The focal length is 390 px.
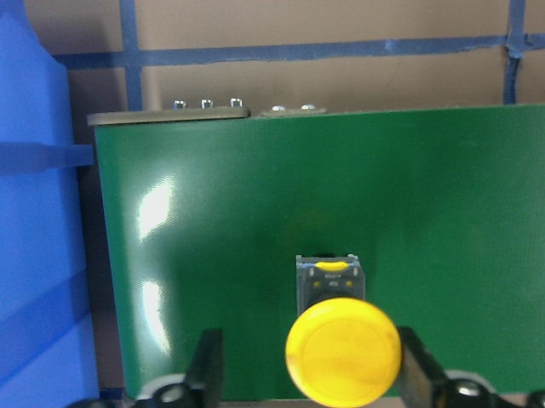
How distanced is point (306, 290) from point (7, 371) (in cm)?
15.1

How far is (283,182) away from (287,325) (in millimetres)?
74

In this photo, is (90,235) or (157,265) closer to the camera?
(157,265)

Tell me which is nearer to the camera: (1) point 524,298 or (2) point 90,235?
(1) point 524,298

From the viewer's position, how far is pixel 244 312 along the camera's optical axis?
0.204 m

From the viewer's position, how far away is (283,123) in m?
0.191

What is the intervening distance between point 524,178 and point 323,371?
0.139m

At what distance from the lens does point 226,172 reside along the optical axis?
195 millimetres

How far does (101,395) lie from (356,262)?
0.753 ft

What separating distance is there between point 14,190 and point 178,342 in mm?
113

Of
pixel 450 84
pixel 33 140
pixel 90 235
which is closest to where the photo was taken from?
pixel 33 140

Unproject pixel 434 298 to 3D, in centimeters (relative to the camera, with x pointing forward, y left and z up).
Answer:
(20.0, -8.1, -4.7)

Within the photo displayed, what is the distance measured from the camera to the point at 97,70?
260 mm

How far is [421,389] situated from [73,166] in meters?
0.227

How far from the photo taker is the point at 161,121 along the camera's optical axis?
19.3cm

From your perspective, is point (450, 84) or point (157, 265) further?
point (450, 84)

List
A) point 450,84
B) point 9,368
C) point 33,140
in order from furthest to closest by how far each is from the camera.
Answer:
1. point 450,84
2. point 33,140
3. point 9,368

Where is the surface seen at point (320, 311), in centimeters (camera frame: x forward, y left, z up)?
(13.6, -1.6, -3.7)

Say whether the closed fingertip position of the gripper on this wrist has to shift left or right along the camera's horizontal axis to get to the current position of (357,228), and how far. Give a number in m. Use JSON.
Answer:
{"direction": "right", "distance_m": 0.029}

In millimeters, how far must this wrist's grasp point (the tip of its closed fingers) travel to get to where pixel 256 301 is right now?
49

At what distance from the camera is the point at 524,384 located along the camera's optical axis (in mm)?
204

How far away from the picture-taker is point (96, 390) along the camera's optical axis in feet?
0.935

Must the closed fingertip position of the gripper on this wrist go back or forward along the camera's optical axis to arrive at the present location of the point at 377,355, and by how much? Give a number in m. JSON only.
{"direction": "back", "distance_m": 0.027}

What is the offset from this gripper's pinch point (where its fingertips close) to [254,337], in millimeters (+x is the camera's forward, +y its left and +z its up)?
(45, 23, -11)

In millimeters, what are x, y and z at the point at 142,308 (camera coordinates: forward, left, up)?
(207, 69, -54)

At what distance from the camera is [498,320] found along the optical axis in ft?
0.658

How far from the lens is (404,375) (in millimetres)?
127
